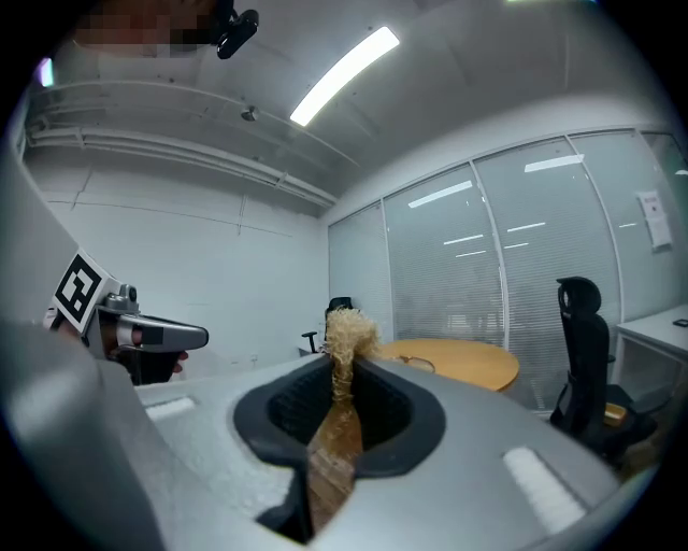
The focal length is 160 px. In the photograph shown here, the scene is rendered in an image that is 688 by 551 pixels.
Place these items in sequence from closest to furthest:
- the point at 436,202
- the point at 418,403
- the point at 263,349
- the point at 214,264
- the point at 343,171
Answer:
the point at 418,403 < the point at 436,202 < the point at 214,264 < the point at 263,349 < the point at 343,171

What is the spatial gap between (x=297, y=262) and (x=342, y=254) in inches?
28.99

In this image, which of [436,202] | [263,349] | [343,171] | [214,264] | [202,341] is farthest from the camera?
[343,171]

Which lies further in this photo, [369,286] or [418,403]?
[369,286]

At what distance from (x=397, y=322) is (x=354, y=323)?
1.819 metres

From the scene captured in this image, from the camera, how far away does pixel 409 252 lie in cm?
171.6

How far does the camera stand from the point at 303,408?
0.069m

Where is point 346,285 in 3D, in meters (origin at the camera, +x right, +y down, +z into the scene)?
(0.021, 0.165, 2.378)

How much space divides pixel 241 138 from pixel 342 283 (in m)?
2.936

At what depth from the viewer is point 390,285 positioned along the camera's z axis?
6.031ft

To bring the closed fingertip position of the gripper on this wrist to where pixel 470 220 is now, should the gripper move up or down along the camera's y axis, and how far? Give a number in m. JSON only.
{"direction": "up", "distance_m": 0.563}

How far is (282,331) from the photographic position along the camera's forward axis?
2.217 metres

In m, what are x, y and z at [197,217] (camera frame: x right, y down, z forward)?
(-1.928, -0.738, 1.618)

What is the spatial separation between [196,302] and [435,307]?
2670 millimetres

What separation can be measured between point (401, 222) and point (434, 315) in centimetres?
110.0

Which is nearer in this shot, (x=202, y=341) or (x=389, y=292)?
(x=202, y=341)

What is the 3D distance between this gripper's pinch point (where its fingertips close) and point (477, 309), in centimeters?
159.9

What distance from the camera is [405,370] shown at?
80 mm

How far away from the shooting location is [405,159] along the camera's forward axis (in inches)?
70.19

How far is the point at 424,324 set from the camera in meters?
1.524

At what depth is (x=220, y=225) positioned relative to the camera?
5.996 feet

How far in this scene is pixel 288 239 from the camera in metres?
2.502

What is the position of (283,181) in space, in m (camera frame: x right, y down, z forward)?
(-0.866, -1.303, 2.010)

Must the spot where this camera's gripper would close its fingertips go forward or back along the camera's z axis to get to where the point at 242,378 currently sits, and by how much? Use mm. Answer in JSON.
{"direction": "back", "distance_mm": 46}

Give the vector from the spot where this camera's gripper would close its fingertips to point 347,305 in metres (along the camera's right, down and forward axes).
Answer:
(0.041, 0.362, 2.069)

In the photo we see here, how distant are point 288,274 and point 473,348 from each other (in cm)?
238.8
